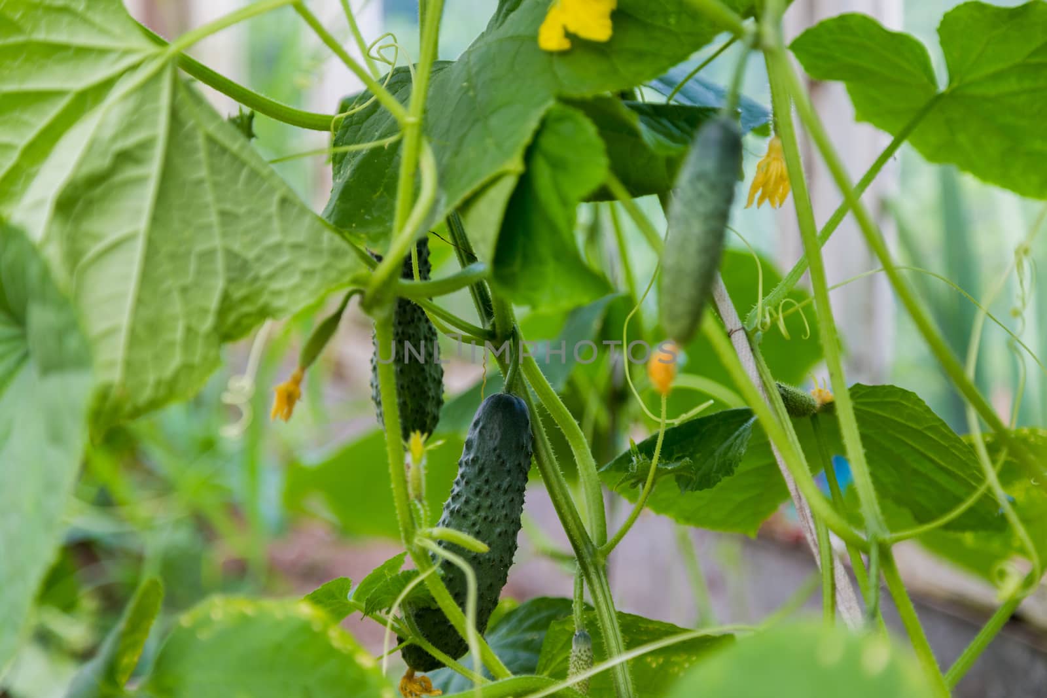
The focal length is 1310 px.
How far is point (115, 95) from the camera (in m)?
0.41
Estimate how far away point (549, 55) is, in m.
0.42
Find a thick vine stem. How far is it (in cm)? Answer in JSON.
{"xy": [821, 296], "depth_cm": 41.2}
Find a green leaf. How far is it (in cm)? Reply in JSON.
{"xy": [889, 456], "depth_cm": 55.8}
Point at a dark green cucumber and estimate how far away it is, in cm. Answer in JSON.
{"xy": [479, 518], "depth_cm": 48.4}
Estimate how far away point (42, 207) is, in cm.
40.0
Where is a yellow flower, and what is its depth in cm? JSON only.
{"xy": [771, 177], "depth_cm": 44.1}
